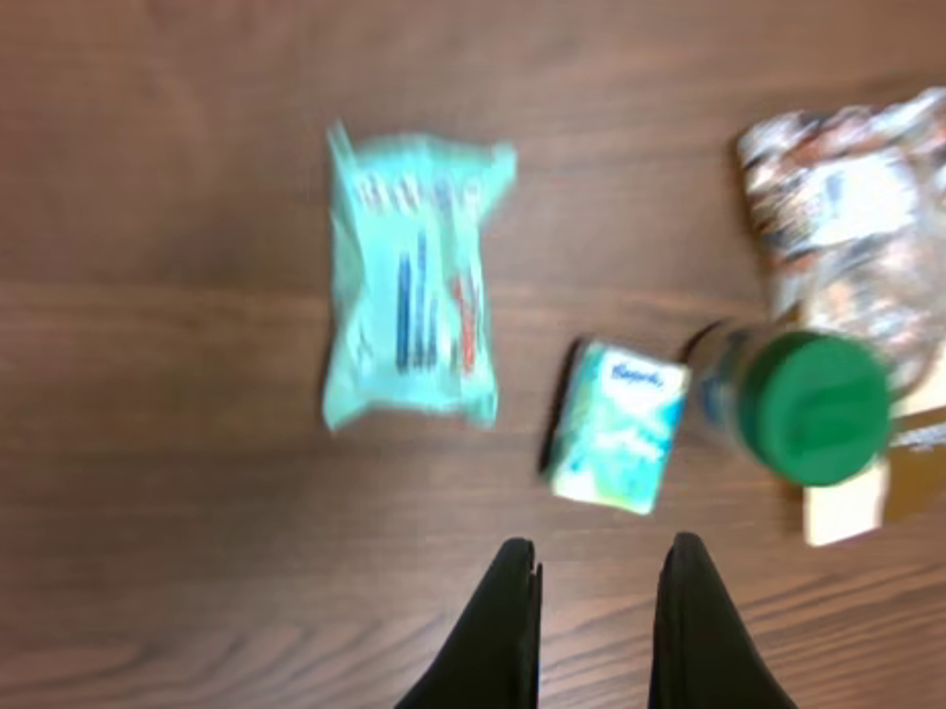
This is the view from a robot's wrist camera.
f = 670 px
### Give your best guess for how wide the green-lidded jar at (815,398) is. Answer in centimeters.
About 8.7 centimeters across.

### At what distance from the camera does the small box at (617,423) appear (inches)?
Maybe 12.4 inches.

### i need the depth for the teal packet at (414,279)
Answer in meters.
The depth is 0.291 meters.

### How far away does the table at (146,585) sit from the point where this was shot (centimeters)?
30.1 centimeters or so.

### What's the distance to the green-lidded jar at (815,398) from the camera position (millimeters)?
I'd say 279 millimeters.

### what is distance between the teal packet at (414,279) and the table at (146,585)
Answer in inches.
Best guess: 7.3 inches.

